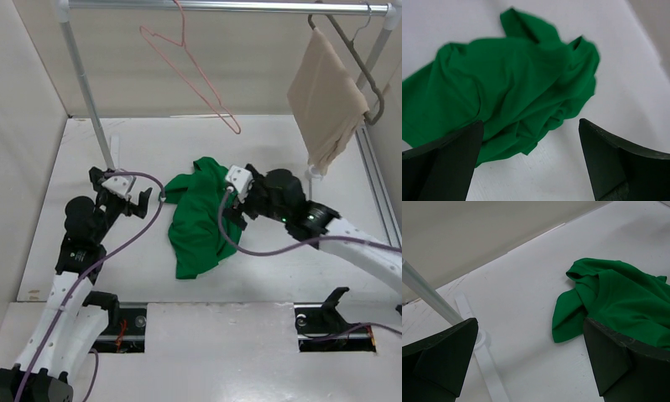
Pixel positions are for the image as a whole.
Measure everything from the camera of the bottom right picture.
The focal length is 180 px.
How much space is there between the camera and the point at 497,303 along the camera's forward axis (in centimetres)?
49.2

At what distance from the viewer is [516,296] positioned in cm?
49.1

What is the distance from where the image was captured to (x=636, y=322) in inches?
12.28

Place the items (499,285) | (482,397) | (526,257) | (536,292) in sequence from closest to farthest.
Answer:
1. (482,397)
2. (536,292)
3. (499,285)
4. (526,257)

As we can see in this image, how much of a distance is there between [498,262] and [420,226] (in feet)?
0.772

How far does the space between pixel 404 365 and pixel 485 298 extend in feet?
1.494

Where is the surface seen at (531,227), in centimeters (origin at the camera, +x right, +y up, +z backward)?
(-1.7, 26.1, -61.9)

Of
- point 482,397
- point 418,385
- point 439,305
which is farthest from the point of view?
point 482,397

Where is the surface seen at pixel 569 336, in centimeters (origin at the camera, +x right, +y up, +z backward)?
(7.2, -7.5, -38.0)

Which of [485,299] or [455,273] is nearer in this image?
[485,299]

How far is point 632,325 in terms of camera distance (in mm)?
313

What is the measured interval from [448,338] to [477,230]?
525 mm

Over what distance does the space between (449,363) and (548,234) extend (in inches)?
23.54

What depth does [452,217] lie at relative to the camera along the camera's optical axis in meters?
0.493

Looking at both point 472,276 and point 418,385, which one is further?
point 472,276

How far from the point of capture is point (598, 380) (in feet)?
0.375

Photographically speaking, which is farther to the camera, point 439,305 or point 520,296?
point 520,296

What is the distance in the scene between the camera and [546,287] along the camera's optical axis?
48.5cm

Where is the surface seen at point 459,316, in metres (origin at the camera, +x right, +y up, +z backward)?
(-0.151, -0.030, -0.344)

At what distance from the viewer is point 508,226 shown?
0.581 meters

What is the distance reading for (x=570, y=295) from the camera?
42.0cm

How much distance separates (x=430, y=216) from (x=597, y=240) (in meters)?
0.483

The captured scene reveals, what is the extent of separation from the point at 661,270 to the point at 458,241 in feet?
1.871
